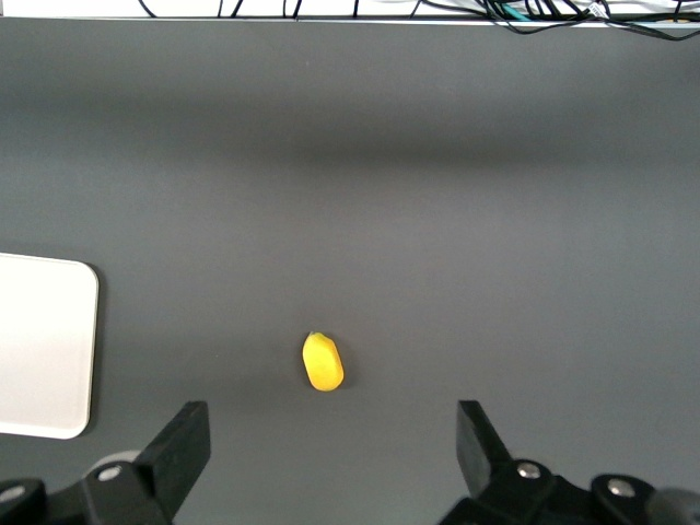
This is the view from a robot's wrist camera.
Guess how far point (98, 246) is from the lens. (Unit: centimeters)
Somewhere near 60.8 centimeters.
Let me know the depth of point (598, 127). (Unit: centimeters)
Maybe 60.9 centimeters.
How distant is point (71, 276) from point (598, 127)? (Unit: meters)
I'd say 0.760 meters.
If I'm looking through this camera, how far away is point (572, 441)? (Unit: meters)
Close to 0.627 meters.
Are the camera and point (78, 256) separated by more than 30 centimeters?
Yes
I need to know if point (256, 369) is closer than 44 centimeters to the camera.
No
